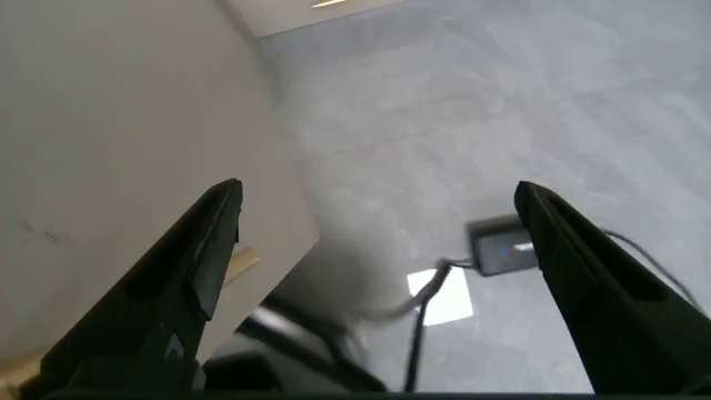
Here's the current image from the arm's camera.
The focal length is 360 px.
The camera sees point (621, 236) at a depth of 815 millimeters.
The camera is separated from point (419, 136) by 821 millimeters.
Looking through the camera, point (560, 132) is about 825 millimeters away.
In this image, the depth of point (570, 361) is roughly 800 millimeters.
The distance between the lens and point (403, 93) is 816 millimeters.
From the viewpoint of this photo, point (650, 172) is 817 millimeters away.
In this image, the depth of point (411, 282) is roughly 821 millimeters.
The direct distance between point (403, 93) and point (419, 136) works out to 100 millimeters.
